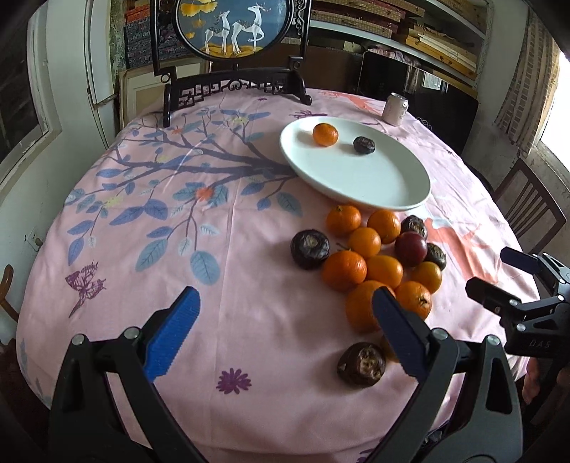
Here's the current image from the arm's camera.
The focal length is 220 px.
Q: Depth to the spot at pixel [277, 188], please. Answer in m. Roughly is fine. Digits only.
A: 0.28
Q: Work out which of the spot at pixel [315, 84] and the spot at pixel [258, 322] is closer to the camera.
A: spot at pixel [258, 322]
Q: How far away does the spot at pixel [271, 87] sit from the point where this was shot? Answer in m. Roughly is fine. Digits only.
A: 0.52
Q: Where along the depth axis is the spot at pixel [388, 56], counting from the camera? Answer in m. Roughly is fine. Digits only.
A: 0.91
